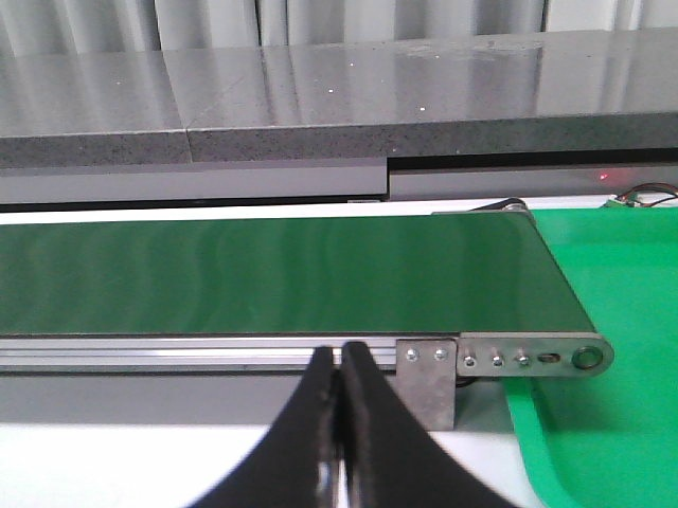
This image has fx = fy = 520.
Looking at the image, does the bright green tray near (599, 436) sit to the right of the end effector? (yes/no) Yes
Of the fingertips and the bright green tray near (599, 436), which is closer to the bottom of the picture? The bright green tray near (599, 436) is nearer the bottom of the picture than the fingertips.
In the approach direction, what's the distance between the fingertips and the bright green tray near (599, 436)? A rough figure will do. The bright green tray near (599, 436): 6 inches.
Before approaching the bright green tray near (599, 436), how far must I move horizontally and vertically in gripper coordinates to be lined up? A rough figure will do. Move the gripper 6 inches right and 6 inches down.
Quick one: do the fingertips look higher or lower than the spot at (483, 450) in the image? The fingertips are higher in the image.
